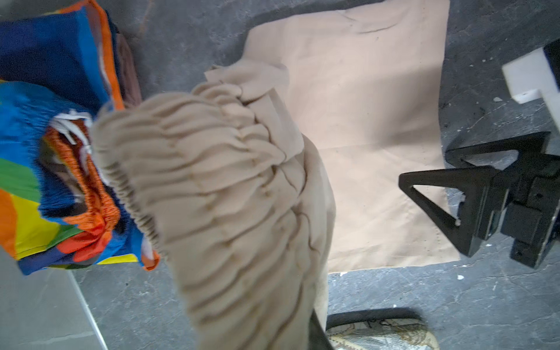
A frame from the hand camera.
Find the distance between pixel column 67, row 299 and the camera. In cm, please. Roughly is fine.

42cm

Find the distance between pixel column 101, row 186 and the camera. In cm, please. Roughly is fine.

24cm

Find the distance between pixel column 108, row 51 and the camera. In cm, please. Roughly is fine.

23cm

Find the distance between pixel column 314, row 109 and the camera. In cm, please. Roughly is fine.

26cm

